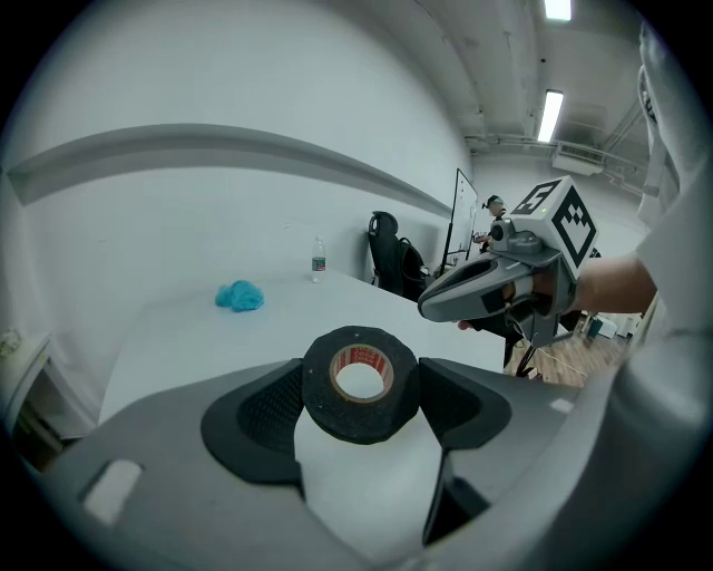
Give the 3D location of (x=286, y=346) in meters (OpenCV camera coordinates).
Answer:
(-0.182, 0.160, 0.389)

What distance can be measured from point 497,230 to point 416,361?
16.5 cm

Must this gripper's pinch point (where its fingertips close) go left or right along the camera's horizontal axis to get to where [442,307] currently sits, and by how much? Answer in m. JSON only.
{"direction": "right", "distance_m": 0.069}

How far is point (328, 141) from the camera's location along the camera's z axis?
2.591 ft

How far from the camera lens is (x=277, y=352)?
36.2 centimetres

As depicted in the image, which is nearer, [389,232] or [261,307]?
[261,307]

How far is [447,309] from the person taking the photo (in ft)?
0.474

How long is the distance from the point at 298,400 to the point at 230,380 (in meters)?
0.047

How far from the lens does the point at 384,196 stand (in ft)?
4.793

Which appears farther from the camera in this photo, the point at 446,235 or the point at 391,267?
the point at 446,235

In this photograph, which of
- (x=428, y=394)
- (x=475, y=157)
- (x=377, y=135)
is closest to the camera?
(x=428, y=394)

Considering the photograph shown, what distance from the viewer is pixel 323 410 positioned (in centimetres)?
8.8

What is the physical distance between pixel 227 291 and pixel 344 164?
1096 mm

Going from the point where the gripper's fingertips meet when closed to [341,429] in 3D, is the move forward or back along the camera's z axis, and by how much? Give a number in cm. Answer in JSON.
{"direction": "back", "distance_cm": 3.0}

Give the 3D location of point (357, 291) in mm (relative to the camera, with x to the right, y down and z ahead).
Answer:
(-10, 40, 743)

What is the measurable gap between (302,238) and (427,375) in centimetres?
105.8

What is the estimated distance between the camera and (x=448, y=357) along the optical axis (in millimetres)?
383

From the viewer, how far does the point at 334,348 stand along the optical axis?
11.4 cm

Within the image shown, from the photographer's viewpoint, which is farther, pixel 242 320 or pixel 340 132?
pixel 340 132

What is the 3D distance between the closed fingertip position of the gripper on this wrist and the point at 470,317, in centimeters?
10.2

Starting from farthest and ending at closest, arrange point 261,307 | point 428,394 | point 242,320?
point 261,307, point 242,320, point 428,394

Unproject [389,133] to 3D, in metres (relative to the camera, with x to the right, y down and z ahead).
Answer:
(0.244, -1.214, 1.090)

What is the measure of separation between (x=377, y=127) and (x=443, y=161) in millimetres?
1463

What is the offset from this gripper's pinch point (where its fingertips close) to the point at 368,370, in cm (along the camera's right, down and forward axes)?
(1.2, 14.0, 23.3)

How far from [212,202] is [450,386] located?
1.007m

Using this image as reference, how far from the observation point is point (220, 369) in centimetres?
27.9

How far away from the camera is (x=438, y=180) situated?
1866 millimetres
